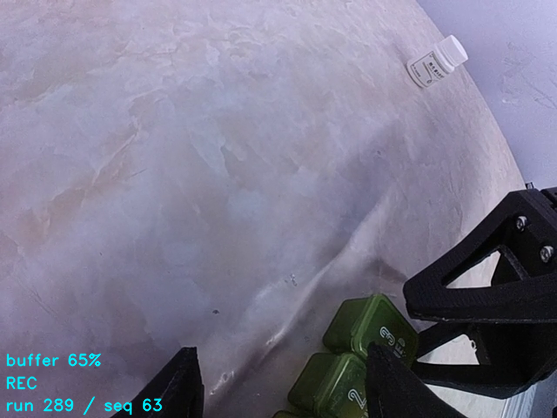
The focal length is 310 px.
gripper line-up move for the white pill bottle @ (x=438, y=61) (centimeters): right by 15.0 and up by 10.7
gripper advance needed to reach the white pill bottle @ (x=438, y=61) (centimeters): 21.5
